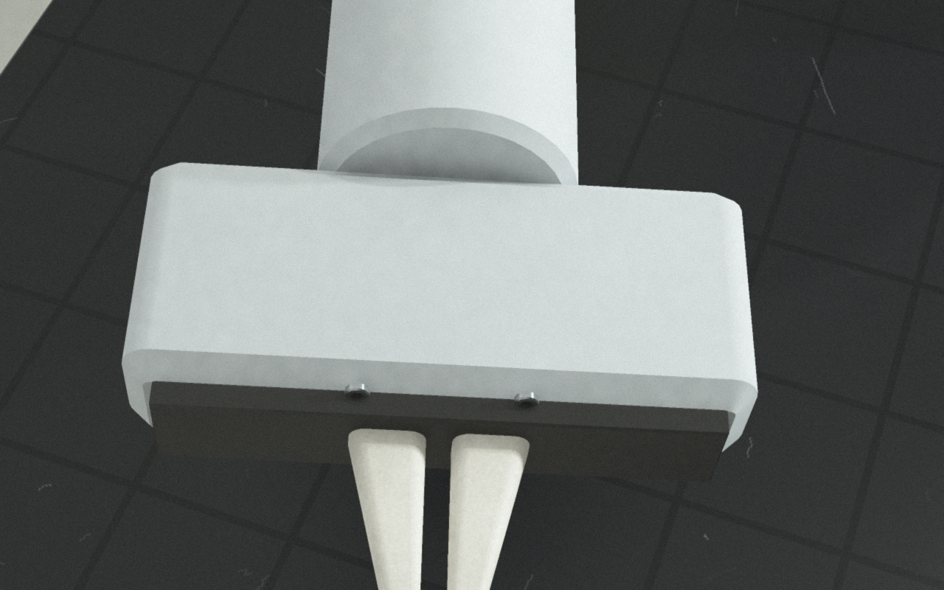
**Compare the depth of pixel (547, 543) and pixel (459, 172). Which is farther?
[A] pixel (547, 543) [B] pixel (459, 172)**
A

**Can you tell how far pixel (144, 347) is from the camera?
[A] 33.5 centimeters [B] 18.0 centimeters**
A

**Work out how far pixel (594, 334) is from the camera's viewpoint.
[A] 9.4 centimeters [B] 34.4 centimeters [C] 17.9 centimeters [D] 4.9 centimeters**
B

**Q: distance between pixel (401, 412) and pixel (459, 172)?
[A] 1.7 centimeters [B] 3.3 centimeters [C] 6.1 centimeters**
C

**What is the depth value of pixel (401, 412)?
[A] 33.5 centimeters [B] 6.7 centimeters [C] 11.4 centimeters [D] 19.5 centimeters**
A

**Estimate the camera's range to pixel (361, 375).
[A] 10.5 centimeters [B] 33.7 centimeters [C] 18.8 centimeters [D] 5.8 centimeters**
B

